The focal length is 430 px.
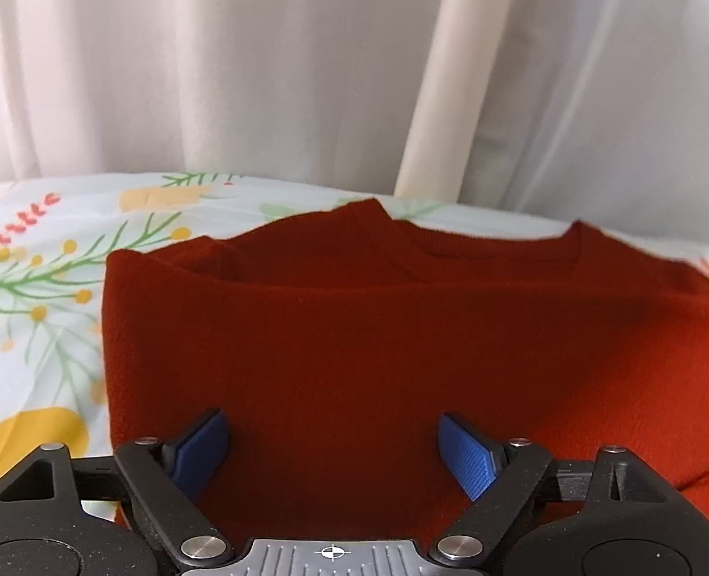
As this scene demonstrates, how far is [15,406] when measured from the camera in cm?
15.1

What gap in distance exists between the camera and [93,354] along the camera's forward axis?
182 mm

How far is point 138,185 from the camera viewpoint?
30.4 cm

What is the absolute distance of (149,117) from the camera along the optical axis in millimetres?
318

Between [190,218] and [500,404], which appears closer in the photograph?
[500,404]

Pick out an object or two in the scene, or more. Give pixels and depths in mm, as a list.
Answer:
- rust-red knit sweater (388,351): 187 mm

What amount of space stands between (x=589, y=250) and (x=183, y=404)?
283mm

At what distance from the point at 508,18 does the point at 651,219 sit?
27.3 centimetres

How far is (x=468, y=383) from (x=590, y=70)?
305 millimetres

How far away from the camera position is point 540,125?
34.4 cm

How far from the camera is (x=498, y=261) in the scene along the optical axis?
0.863 feet

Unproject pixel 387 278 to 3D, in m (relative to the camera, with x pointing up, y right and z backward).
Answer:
(0.005, 0.018, -0.236)

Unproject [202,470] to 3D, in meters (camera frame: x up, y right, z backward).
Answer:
(-0.050, -0.041, -0.106)

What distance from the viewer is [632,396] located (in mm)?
180

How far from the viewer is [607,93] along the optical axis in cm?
31.4

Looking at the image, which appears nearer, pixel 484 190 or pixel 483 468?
pixel 483 468

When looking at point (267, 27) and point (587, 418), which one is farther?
point (267, 27)

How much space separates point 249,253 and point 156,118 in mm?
185
